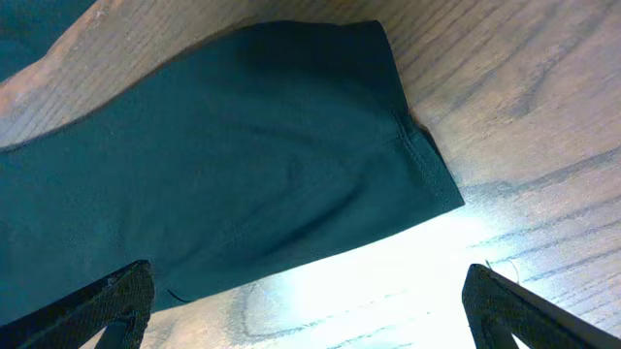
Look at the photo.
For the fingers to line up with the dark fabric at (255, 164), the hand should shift 3 cm to the left.
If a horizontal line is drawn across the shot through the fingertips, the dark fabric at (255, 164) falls above it.
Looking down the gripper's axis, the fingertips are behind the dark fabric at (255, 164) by 10 cm.
